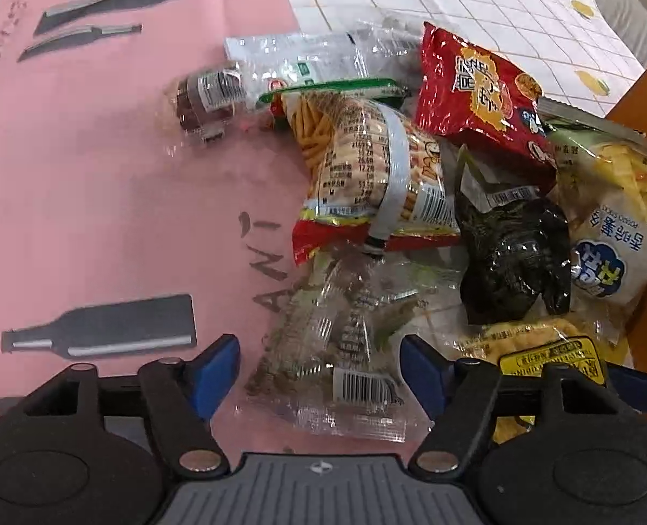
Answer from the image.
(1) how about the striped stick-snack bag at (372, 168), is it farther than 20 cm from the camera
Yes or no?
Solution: No.
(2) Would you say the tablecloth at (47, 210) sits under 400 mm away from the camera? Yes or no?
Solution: Yes.
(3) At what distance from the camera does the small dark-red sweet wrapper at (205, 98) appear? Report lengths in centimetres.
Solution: 16.7 cm.
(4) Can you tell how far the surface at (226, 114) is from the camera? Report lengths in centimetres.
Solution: 17.1 cm.
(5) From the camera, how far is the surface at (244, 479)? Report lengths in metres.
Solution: 0.057 m.
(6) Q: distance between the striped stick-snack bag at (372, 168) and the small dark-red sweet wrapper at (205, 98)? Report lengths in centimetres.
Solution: 8.4 cm.
